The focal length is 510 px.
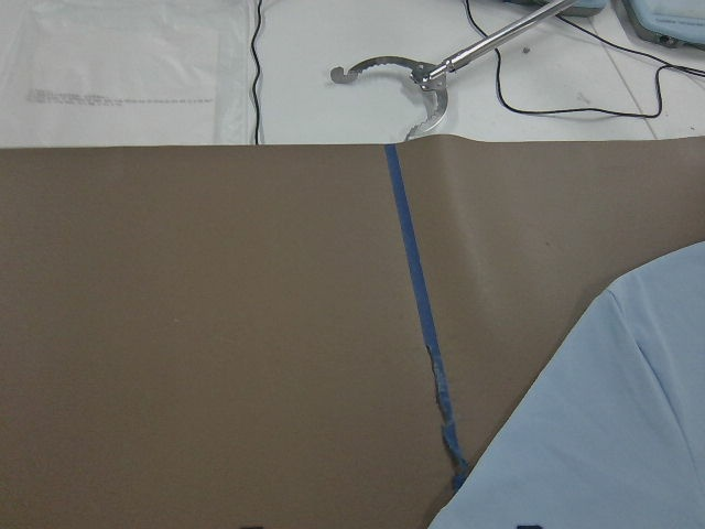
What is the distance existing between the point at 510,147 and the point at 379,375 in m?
0.267

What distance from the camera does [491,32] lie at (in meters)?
0.757

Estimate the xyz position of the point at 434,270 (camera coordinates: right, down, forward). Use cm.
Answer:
(6.5, 0.2, 41.0)

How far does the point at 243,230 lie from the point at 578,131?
490 millimetres

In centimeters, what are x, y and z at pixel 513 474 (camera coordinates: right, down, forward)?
(10.6, 13.6, 33.7)

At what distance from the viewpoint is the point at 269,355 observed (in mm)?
357

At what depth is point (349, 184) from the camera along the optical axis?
443mm

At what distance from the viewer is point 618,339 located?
15.61 inches

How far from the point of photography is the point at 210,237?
1.307 feet

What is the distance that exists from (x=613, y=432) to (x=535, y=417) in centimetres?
5.7

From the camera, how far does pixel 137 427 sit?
323 millimetres

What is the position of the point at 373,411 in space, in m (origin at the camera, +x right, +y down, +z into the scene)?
(0.014, 0.098, 0.347)

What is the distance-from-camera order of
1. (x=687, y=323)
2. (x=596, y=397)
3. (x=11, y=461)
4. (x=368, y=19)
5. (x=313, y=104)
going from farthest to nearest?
(x=368, y=19) → (x=313, y=104) → (x=687, y=323) → (x=596, y=397) → (x=11, y=461)

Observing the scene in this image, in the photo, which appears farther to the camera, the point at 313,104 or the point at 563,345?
the point at 313,104

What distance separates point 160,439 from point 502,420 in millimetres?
228

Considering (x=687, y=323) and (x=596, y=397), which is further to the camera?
(x=687, y=323)

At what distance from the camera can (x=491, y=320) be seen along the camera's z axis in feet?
1.294

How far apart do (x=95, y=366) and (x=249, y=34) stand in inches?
20.14

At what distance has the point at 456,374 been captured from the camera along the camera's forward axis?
368mm

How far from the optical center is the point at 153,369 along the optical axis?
1.123ft

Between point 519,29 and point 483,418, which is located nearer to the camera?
point 483,418

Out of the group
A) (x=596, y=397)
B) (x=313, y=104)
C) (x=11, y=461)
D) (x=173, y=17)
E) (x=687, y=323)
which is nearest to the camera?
(x=11, y=461)

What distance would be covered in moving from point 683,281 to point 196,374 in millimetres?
401
